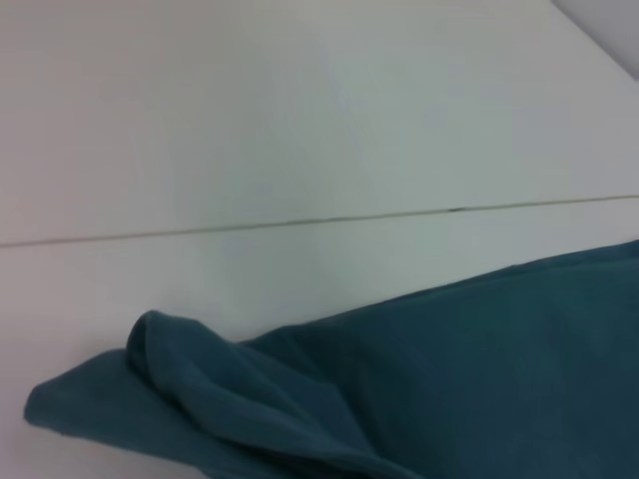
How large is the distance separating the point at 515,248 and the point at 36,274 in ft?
1.090

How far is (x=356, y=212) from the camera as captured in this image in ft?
1.407

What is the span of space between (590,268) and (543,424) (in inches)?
6.75

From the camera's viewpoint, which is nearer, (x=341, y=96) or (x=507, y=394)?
(x=507, y=394)

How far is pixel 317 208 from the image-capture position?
0.416 m

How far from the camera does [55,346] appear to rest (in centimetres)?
28.4

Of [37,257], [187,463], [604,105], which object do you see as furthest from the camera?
[604,105]

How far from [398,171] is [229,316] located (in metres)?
0.214

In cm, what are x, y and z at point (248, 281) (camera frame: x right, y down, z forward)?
(-3.8, 2.2, 35.0)

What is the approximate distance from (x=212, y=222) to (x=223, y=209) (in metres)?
0.015

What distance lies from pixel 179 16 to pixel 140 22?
0.135ft

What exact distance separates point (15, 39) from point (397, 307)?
319 mm

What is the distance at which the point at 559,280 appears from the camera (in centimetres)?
45.3

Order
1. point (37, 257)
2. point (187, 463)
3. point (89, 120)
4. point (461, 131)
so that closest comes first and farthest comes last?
point (187, 463)
point (37, 257)
point (89, 120)
point (461, 131)

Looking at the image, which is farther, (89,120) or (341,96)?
(341,96)

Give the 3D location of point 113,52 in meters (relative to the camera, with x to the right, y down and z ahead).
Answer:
(-0.148, -0.142, 0.454)

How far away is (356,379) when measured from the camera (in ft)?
1.075

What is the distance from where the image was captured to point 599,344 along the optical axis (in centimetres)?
41.8

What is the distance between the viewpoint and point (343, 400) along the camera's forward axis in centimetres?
31.7

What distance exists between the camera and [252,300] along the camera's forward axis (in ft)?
1.121

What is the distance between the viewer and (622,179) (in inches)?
24.01

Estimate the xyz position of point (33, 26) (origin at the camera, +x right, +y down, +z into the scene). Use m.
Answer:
(-0.201, -0.157, 0.442)

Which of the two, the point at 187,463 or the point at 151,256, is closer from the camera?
the point at 187,463
